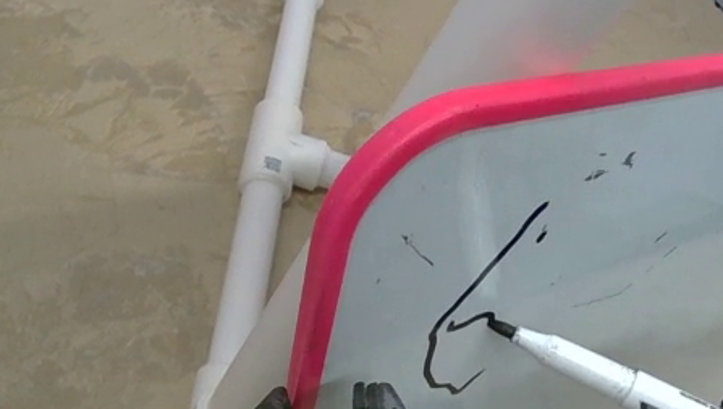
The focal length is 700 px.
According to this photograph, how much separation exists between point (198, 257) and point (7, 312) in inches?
4.20

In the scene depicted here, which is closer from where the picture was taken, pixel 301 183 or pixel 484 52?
pixel 484 52

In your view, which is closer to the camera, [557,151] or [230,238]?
[557,151]

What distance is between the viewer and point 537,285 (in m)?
0.173

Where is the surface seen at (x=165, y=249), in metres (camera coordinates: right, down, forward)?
(-0.116, 0.027, 0.412)

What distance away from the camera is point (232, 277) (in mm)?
402

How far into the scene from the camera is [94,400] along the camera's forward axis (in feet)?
1.144

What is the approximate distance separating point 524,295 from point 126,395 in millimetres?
259

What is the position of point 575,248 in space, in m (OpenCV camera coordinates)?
(0.053, 0.011, 0.170)

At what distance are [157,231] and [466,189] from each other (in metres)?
0.318

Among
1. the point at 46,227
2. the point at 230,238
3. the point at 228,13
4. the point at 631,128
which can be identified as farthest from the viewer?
the point at 228,13

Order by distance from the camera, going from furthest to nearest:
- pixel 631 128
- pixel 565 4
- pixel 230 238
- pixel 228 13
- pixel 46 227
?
pixel 228 13 → pixel 230 238 → pixel 46 227 → pixel 631 128 → pixel 565 4

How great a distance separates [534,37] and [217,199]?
0.341 meters

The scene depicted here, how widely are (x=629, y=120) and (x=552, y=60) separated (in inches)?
1.10

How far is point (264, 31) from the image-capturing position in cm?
54.6

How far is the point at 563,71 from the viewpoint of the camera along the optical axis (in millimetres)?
137

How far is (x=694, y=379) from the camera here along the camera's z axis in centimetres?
31.2

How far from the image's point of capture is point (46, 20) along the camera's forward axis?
1.569 ft

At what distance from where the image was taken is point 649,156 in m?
0.162

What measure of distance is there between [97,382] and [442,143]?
0.296 m

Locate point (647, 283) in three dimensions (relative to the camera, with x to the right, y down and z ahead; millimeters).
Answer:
(89, 25, 212)

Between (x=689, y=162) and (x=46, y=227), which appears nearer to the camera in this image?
(x=689, y=162)

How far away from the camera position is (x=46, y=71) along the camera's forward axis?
454 millimetres
